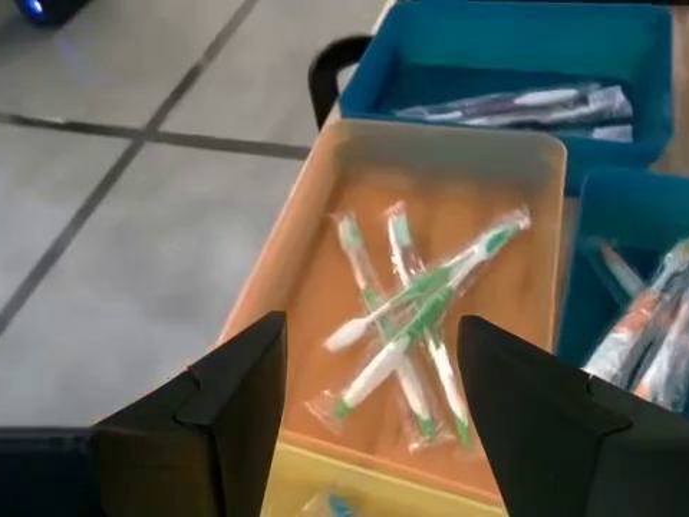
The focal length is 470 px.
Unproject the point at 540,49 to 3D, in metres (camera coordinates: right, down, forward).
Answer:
(0.198, -0.211, 0.474)

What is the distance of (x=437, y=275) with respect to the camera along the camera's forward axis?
1.121 feet

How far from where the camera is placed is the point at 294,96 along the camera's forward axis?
201.4 cm

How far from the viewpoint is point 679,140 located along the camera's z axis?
41.0cm

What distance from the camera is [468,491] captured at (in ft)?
0.714

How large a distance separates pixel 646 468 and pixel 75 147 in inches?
94.80

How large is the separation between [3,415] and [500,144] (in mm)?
1545

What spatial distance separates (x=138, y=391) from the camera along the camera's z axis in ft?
4.233

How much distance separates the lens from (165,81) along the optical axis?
2.265 m

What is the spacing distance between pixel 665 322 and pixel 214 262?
1.406 metres

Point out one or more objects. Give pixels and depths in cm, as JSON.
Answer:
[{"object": "orange bin", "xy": [405, 308], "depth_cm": 33.0}]

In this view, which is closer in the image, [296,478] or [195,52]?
[296,478]

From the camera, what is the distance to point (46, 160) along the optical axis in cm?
202.0

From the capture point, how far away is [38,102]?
2.332 meters

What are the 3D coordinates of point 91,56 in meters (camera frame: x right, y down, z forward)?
(-1.414, -1.124, 2.542)

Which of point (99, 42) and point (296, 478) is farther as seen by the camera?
point (99, 42)

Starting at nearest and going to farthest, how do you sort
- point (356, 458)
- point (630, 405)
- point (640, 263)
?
point (630, 405) < point (356, 458) < point (640, 263)

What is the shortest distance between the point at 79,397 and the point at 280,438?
4.319ft
